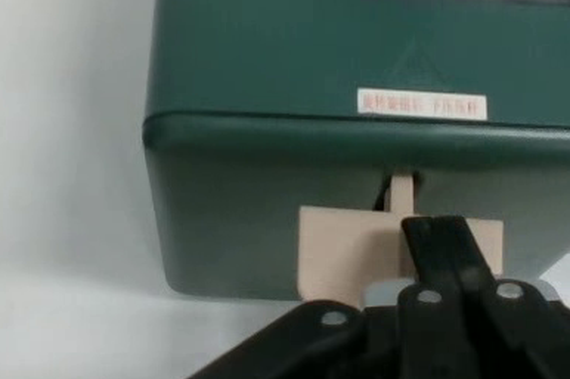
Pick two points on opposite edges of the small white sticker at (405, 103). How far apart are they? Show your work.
Physical size ~ 3.0 cm
Edges: (357, 100), (487, 108)
Apparent size = sqrt((487 - 357)**2 + (108 - 100)**2) = 130 px
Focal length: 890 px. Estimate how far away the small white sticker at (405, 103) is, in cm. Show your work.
Distance = focal length * physical size / apparent size = 890 * 3.0 / 130 = 20.5 cm
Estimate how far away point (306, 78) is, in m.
0.209
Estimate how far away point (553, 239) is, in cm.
26.1
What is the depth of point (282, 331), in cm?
14.0
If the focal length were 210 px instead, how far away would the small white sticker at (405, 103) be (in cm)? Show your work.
Distance = focal length * physical size / apparent size = 210 * 3.0 / 130 = 4.8 cm
